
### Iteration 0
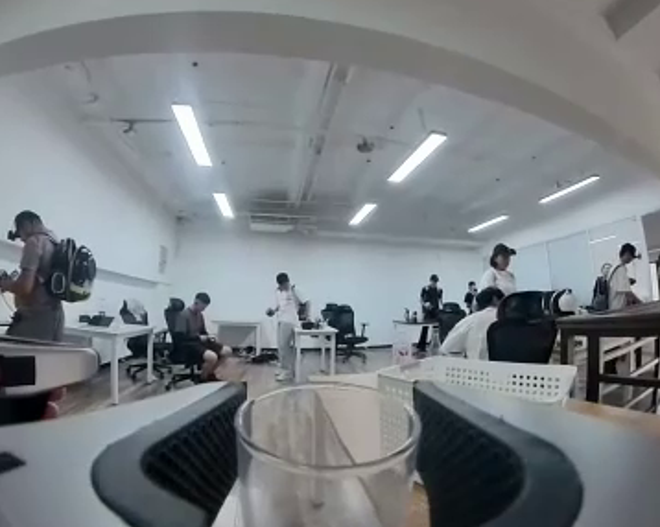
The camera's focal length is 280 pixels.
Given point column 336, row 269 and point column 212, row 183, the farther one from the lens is point column 336, row 269.
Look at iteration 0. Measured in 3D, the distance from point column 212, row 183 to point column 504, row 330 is seventeen feet.

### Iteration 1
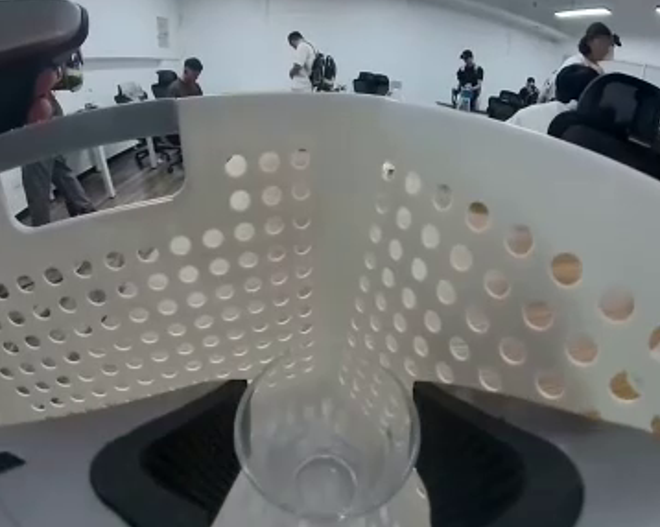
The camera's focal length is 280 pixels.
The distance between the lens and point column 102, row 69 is nine feet.
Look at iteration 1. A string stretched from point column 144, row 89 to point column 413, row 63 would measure sixteen feet.
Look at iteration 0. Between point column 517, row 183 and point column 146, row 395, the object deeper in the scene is point column 517, row 183.
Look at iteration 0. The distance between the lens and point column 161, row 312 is seventeen feet.
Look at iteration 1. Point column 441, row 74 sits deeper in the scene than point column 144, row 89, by three feet.
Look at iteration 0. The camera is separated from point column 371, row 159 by fifteen feet.
